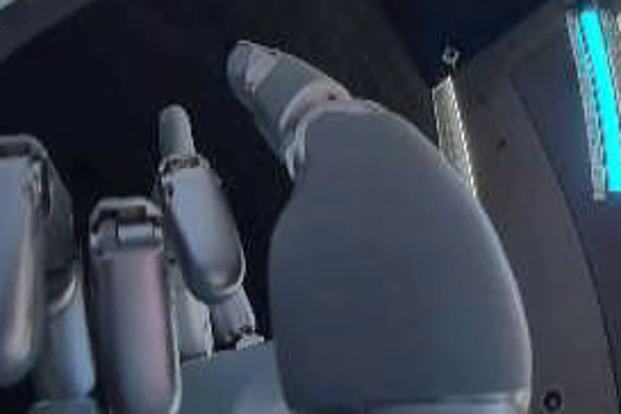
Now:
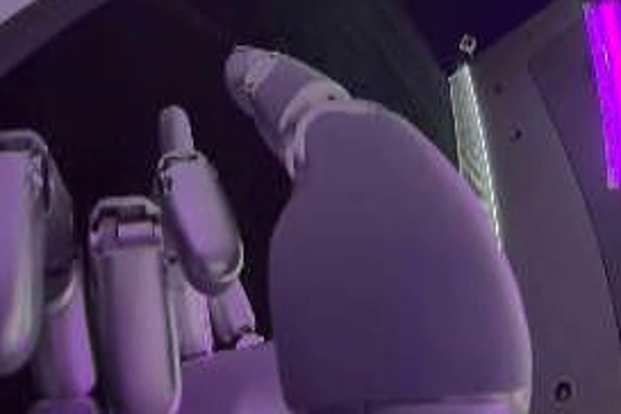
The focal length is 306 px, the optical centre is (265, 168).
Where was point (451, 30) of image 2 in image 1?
[434, 42]
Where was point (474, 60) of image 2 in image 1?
[457, 72]
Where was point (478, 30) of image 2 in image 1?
[461, 42]
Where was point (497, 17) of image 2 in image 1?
[479, 28]
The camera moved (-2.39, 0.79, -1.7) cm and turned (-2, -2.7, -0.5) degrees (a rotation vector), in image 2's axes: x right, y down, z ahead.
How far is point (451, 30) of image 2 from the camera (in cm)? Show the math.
Same point in image 1: (434, 42)
Lens distortion: too large to triangulate
Depth ≈ 257.9 cm
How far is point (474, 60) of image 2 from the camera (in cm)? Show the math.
Same point in image 1: (457, 72)
Lens distortion: too large to triangulate
Depth ≈ 269.1 cm
